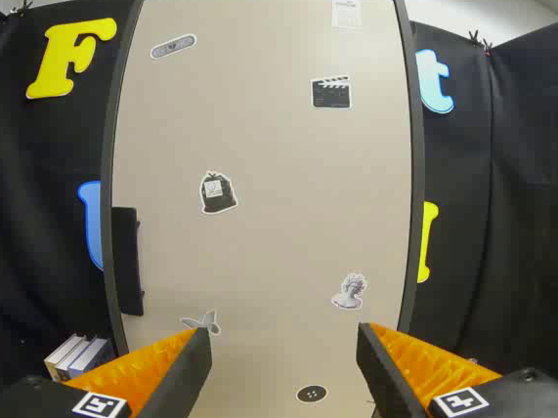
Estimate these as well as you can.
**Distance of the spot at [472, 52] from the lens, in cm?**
approximately 85.6 cm

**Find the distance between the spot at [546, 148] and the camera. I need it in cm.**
approximately 73.3 cm

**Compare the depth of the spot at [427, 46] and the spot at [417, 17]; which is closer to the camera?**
the spot at [427, 46]

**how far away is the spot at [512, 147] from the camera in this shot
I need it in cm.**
approximately 85.6 cm

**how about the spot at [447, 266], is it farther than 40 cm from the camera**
yes

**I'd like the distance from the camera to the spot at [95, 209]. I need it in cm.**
approximately 79.2 cm

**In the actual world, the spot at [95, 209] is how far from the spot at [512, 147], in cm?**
approximately 132.3 cm

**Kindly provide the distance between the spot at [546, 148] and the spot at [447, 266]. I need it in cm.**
approximately 55.0 cm

